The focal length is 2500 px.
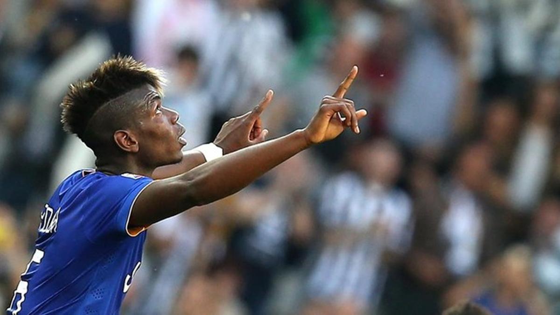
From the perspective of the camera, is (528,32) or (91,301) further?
(528,32)

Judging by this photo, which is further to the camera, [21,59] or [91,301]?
[21,59]

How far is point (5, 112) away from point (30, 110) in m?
0.23

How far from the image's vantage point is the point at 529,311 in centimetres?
2236

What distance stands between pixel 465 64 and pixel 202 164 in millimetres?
15599

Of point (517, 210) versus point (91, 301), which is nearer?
point (91, 301)

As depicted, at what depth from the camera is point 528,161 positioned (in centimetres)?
2519

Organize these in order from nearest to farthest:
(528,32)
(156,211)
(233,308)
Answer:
(156,211), (233,308), (528,32)

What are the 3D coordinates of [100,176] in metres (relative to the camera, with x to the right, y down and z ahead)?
(-0.76, 0.08, 10.66)

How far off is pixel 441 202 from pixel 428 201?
0.18 m

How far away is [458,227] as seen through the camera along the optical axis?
77.9ft

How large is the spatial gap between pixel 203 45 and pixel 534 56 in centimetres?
422

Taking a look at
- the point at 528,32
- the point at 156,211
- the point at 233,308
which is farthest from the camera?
the point at 528,32

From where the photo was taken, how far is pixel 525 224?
24734 mm

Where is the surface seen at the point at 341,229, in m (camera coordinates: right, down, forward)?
(0.56, 0.65, 22.73)

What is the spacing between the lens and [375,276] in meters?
22.9

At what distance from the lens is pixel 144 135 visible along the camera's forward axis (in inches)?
425

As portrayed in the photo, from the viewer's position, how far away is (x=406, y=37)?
996 inches

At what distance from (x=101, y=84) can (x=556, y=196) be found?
46.8ft

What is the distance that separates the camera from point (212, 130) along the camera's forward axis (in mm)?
22391

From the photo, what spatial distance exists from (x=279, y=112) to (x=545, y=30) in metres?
4.00

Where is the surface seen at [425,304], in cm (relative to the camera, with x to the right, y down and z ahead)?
(135, 137, 2325)

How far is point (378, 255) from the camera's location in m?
23.0
